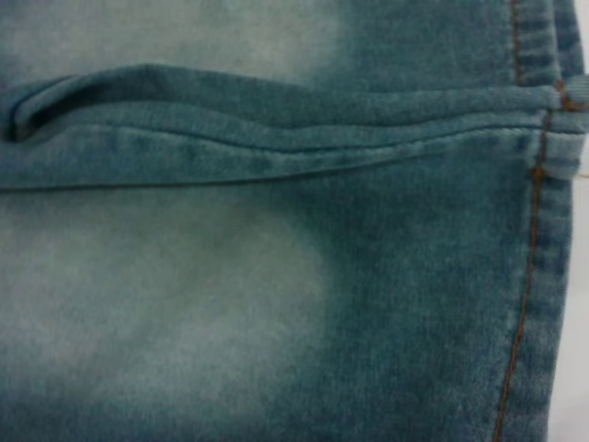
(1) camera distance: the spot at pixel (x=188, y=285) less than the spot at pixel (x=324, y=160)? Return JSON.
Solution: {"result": false}
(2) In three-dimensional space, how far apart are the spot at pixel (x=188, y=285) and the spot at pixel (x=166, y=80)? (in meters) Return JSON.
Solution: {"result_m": 0.079}
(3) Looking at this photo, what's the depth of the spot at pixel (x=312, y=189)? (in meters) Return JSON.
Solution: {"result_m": 0.220}
